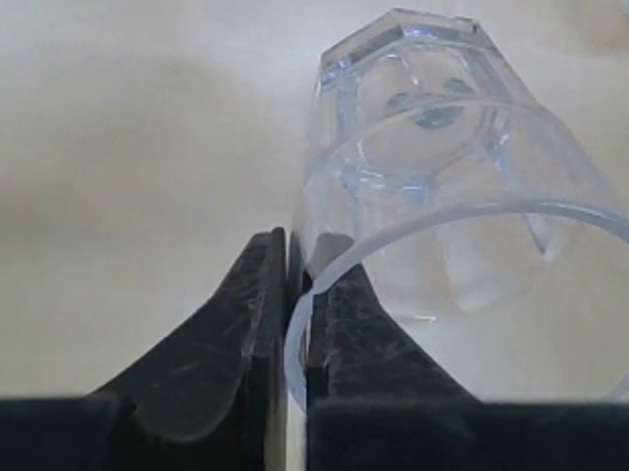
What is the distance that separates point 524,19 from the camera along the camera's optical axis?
284 mm

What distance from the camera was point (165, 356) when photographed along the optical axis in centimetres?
9.3

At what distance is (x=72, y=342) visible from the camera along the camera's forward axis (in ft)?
0.808

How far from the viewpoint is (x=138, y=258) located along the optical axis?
0.249 m

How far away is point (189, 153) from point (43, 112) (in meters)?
0.045

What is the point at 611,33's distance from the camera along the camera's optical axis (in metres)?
0.300

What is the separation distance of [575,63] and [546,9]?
0.024 meters

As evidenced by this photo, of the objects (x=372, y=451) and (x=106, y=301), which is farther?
(x=106, y=301)

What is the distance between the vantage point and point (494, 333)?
0.299 m

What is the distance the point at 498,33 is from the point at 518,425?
0.267 metres

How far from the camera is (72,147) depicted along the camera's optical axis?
0.237 meters

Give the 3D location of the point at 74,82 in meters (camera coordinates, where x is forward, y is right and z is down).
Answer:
(0.234, -0.071, -0.045)

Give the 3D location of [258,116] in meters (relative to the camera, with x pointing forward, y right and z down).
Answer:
(0.255, -0.018, -0.039)

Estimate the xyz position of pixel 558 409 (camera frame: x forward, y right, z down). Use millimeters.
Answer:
(34, 10, 7)

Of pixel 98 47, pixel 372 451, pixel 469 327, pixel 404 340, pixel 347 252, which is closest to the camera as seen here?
pixel 372 451

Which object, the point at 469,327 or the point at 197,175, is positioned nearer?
the point at 197,175

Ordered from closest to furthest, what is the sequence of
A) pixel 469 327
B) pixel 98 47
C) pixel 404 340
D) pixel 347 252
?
pixel 404 340
pixel 347 252
pixel 98 47
pixel 469 327

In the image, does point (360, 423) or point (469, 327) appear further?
point (469, 327)

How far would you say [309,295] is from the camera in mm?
117

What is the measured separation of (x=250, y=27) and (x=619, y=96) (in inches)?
5.98

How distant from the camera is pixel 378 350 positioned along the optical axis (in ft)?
0.300

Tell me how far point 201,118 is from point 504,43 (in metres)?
0.115

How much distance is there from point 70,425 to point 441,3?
0.255 meters
